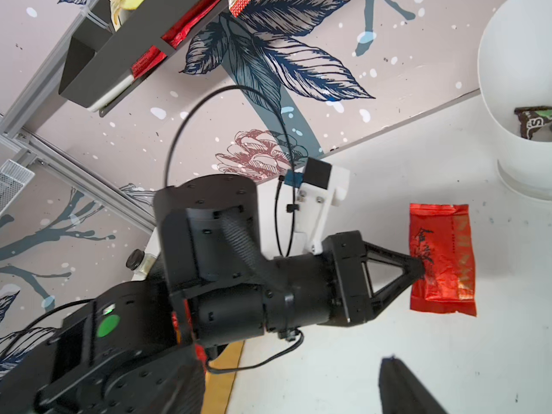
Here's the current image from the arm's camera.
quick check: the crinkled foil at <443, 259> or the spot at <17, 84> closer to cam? Looks like the crinkled foil at <443, 259>.
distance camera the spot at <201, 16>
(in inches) Depth: 13 inches.
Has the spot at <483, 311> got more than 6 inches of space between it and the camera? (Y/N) Y.
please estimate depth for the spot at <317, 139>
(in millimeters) The spot at <317, 139> sits about 643 millimeters away.
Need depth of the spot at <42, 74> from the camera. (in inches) Depth: 22 inches.
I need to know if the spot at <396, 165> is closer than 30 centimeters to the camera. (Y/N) N.
